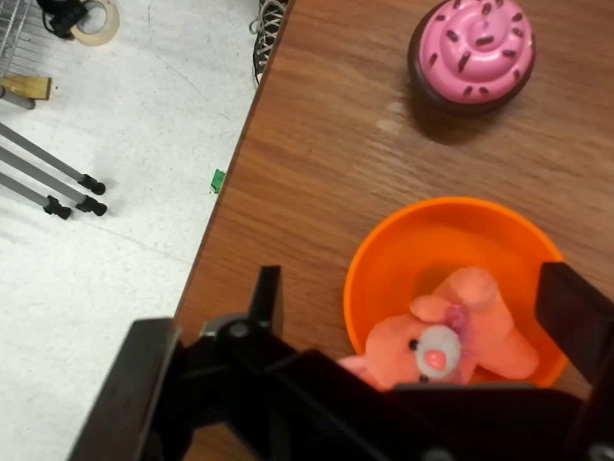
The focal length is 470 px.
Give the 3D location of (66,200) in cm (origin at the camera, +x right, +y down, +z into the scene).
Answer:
(-53.4, -6.7, 107.0)

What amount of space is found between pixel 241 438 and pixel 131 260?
1.024 metres

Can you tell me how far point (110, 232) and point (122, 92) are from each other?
320 mm

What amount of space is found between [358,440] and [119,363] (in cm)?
5.7

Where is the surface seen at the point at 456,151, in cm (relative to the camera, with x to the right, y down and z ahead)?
(7.0, -3.7, 21.7)

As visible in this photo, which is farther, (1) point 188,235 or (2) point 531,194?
(1) point 188,235

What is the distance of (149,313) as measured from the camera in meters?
1.052

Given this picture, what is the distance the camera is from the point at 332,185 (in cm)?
22.8

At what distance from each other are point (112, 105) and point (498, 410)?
3.792ft

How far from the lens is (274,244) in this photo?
23.1cm

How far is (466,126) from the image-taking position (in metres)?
0.217

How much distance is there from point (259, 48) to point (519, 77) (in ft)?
2.886

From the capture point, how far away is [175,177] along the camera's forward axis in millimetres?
1058

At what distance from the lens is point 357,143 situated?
0.226m

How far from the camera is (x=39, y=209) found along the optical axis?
1.103 meters

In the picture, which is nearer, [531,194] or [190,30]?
[531,194]

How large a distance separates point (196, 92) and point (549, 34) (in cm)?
94.4

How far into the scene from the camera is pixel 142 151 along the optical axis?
1073mm

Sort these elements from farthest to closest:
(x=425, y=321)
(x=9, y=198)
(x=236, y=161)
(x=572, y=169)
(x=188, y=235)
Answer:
1. (x=9, y=198)
2. (x=188, y=235)
3. (x=236, y=161)
4. (x=572, y=169)
5. (x=425, y=321)

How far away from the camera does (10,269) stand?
3.629ft

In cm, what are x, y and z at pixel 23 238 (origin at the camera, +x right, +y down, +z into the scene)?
(-64.8, 1.8, 110.5)

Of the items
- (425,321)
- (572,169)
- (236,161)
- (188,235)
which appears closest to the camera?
(425,321)

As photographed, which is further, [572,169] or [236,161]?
[236,161]
